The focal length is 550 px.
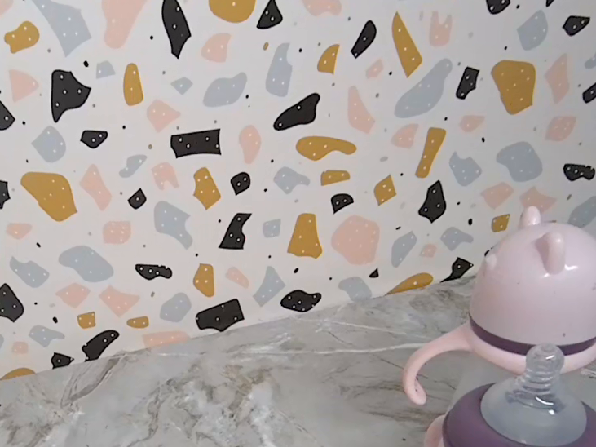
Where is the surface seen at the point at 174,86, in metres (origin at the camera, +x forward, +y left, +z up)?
(0.565, 0.125, 0.126)

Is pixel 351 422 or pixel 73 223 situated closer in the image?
pixel 351 422

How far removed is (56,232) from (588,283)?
449mm

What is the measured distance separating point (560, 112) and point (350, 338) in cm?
33.3

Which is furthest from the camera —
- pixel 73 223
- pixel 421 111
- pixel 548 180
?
pixel 548 180

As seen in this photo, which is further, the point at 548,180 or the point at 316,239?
the point at 548,180

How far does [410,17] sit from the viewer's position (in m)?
0.644

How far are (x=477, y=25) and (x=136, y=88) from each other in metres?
0.348

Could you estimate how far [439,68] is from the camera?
67.5 centimetres

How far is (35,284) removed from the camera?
1.832 feet

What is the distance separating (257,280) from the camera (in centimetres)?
67.1

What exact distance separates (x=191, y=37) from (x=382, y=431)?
382 millimetres

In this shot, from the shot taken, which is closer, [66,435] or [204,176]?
[66,435]

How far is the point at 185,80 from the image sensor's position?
22.40 inches

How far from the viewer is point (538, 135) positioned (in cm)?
74.9

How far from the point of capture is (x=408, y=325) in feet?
2.087

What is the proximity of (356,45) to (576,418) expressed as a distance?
0.433 metres

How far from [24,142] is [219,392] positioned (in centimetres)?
30.4

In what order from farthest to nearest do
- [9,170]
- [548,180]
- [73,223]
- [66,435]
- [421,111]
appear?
[548,180], [421,111], [73,223], [9,170], [66,435]

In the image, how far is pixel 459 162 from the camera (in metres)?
0.723

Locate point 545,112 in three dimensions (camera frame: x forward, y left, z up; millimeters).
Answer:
(741, -250, 101)

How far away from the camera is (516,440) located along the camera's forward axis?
0.271 metres

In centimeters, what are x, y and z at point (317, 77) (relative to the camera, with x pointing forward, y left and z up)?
(62.5, -1.0, 13.3)
